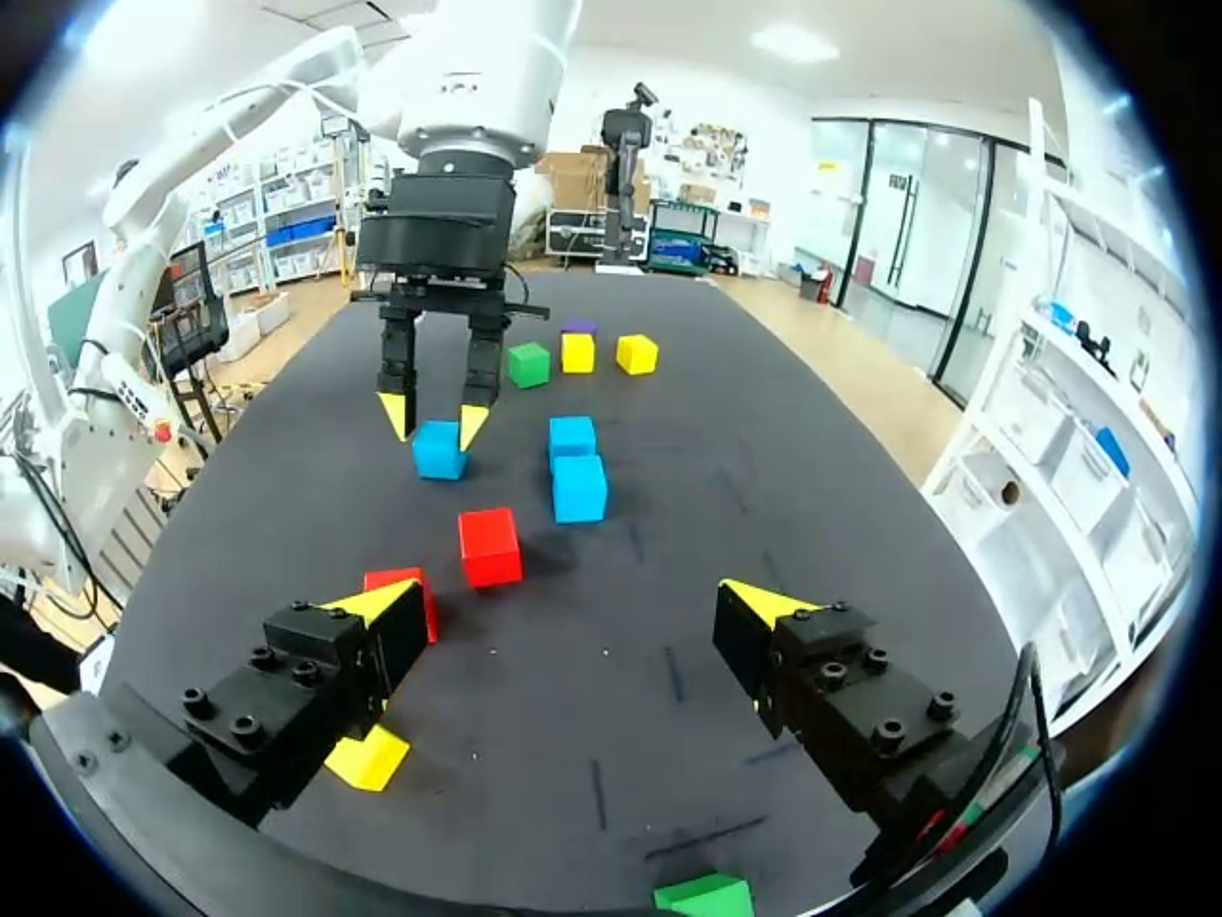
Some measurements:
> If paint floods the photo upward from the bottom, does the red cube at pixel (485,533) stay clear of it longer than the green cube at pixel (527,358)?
no
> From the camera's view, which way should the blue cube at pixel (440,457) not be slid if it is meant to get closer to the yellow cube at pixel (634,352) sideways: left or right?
left
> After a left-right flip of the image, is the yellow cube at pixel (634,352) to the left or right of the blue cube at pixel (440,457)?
left
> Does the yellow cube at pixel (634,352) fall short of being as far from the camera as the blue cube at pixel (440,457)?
no
